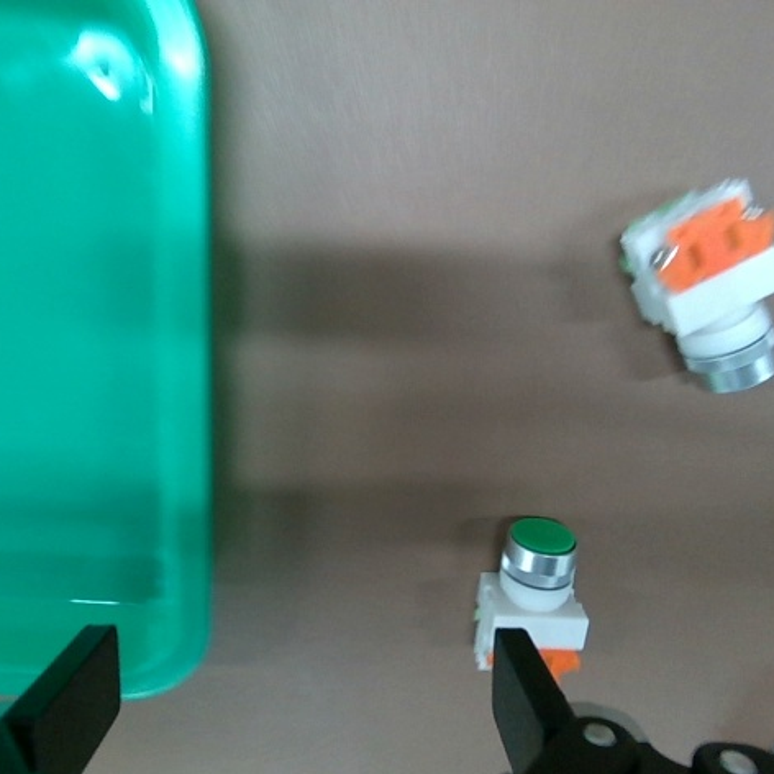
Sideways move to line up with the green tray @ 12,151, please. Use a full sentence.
Compared with the fingertips, the green tray @ 12,151 sits off to the side by 10.0cm to the left.

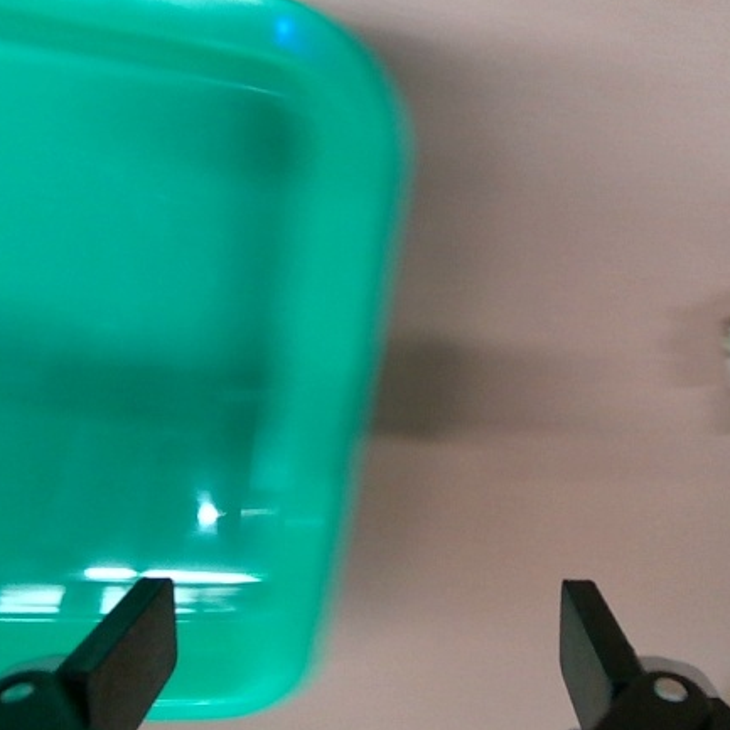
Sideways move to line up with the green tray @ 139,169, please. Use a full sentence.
Compared with the fingertips, the green tray @ 139,169 sits off to the side by 6.8cm to the left.

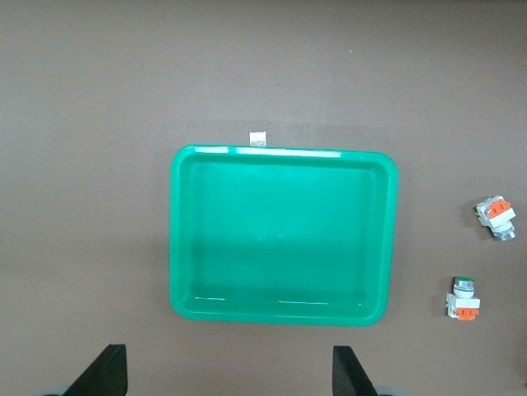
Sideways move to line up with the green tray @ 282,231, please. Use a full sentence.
Compared with the fingertips, the green tray @ 282,231 sits off to the side by 5.6cm to the right.

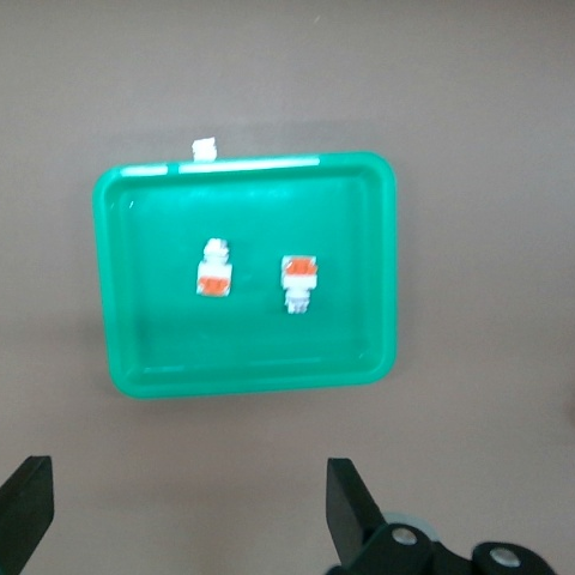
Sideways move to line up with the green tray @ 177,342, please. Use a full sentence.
Compared with the fingertips, the green tray @ 177,342 sits off to the side by 4.1cm to the left.

